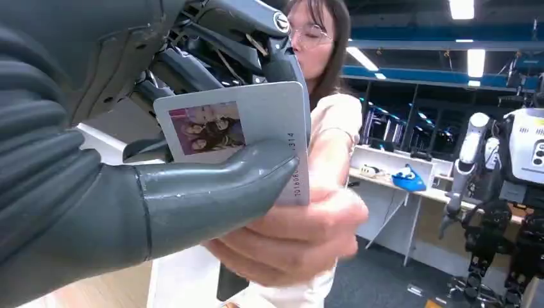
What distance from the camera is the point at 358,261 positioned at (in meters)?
2.478

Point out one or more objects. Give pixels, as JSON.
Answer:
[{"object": "card", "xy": [256, 128]}]
